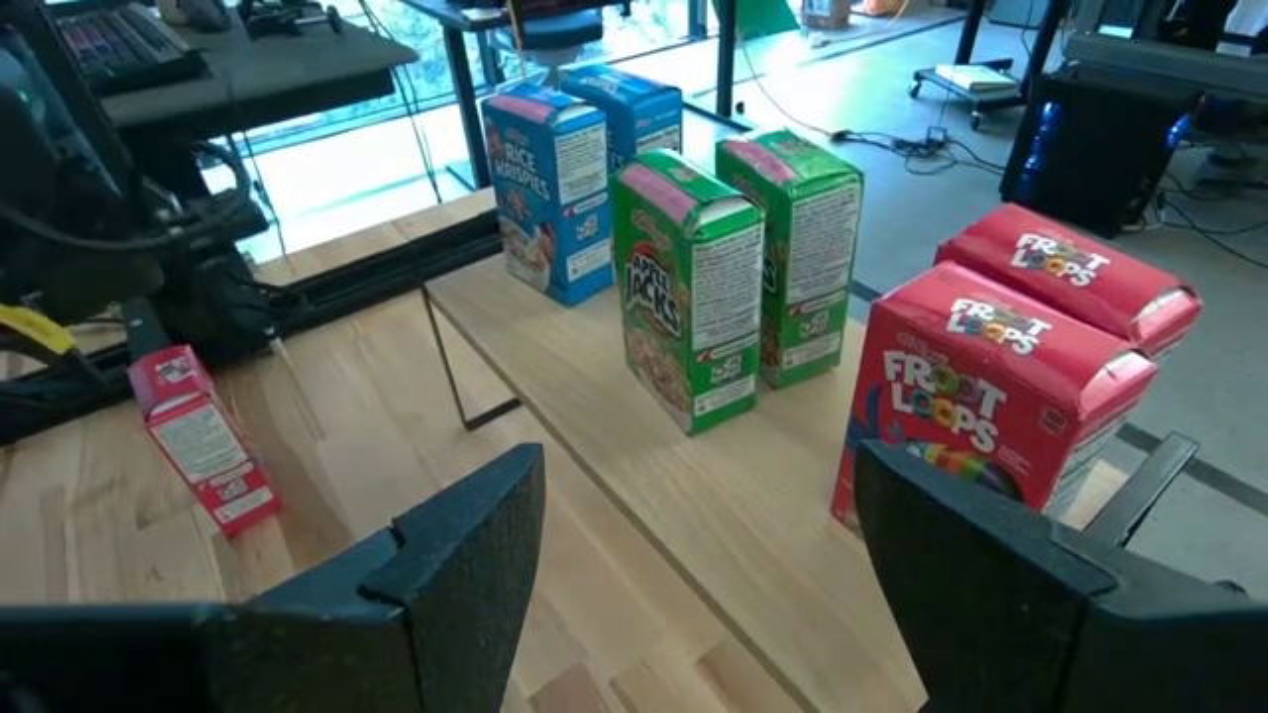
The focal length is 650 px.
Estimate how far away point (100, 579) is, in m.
0.452
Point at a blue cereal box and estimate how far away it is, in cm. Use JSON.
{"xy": [543, 129], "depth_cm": 35.8}
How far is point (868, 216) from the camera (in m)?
2.500
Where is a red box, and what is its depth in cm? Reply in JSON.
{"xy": [195, 432], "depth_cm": 41.8}
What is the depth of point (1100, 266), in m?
0.214
